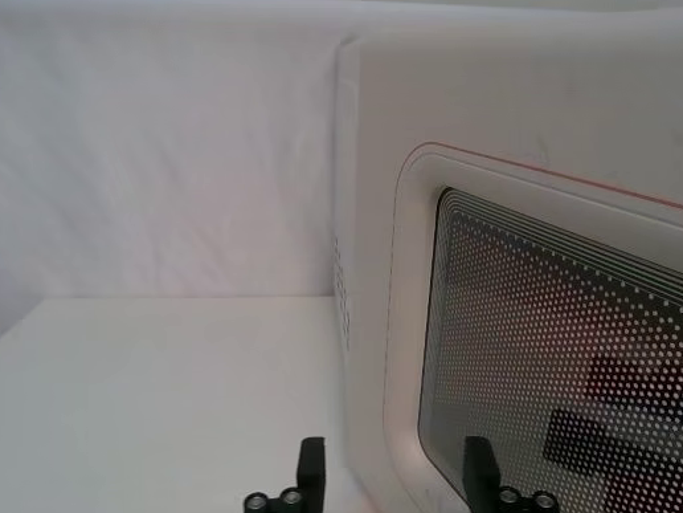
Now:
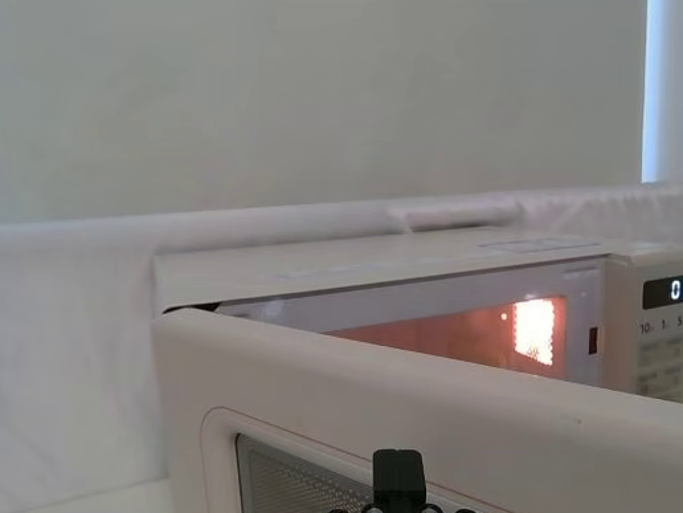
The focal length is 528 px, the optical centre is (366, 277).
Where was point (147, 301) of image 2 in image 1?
[328, 98]
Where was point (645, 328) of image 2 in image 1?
out of view
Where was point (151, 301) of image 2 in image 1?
[331, 100]
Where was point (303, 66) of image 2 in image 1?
out of view
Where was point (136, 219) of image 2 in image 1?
[327, 0]
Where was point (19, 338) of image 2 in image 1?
[199, 120]
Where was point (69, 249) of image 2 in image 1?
[255, 26]
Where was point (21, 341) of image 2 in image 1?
[201, 124]
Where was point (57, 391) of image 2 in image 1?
[230, 184]
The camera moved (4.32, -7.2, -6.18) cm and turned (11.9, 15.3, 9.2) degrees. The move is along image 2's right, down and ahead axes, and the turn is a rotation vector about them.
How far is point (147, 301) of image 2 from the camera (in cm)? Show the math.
In image 1: (328, 98)
Lens distortion: small
Without the rotation = (328, 98) rotated by (-11.9, -15.3, -9.2) degrees = (165, 227)
Parallax in y = 227 - 301 = -74 px
Pixels from centre = 227 - 277 = -50 px
Depth = (focal length × move down - pixels from centre × move ahead) / parallax = (528 × (-7.2) - (-50) × (-6.18)) / (-74) = (-3801.6 - 309) / (-74) = -4110.6 / (-74) = 55.5 cm
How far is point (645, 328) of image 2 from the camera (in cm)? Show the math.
In image 1: out of view, so can't triangulate
Depth ≈ 42.8 cm
